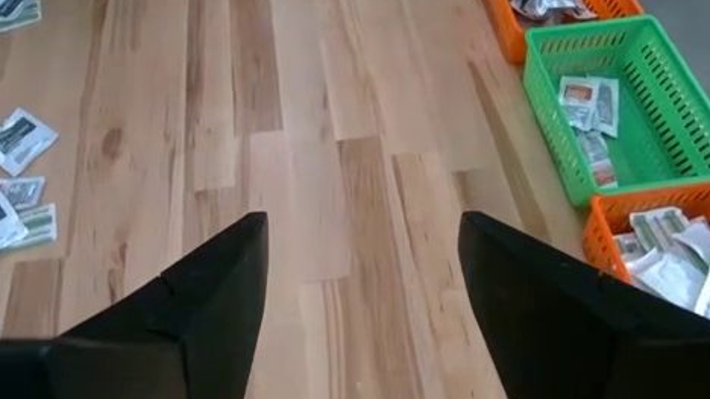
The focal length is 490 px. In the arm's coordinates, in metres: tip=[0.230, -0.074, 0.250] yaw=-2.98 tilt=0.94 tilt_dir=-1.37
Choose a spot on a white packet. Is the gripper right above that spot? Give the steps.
White packet: at (23, 137)
Where the gripper would land: (362, 385)
Offset right in the image ≈ -0.296 m
Offset up in the image ≈ 0.199 m
Image right, in the arm's axes = (cos(yaw), sin(yaw)) = (cos(-2.98), sin(-2.98)) = (-0.987, -0.161)
Image up, in the arm's axes = (-sin(yaw), cos(yaw)) = (0.161, -0.987)
Move = offset right · image right + offset up · image up = -0.296 · (-0.987, -0.161) + 0.199 · (0.161, -0.987) = (0.324, -0.149) m
Goal = tip + move = (0.230, -0.074) + (0.324, -0.149) = (0.554, -0.223) m
Length of the move = √(0.324² + (-0.149)²) = 0.357 m
Lined up (within 0.02 m)? 0.357 ≥ 0.02, so no
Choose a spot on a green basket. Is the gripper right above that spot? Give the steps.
Green basket: at (674, 147)
Where the gripper would land: (362, 385)
Offset right in the image ≈ 0.254 m
Offset up in the image ≈ 0.167 m
Image right, in the arm's axes = (cos(yaw), sin(yaw)) = (cos(-2.98), sin(-2.98)) = (-0.987, -0.161)
Image up, in the arm's axes = (-sin(yaw), cos(yaw)) = (0.161, -0.987)
Move = offset right · image right + offset up · image up = 0.254 · (-0.987, -0.161) + 0.167 · (0.161, -0.987) = (-0.224, -0.206) m
Goal = tip + move = (0.230, -0.074) + (-0.224, -0.206) = (0.006, -0.280) m
Length of the move = √((-0.224)² + (-0.206)²) = 0.304 m
Lined up (within 0.02 m)? 0.304 ≥ 0.02, so no
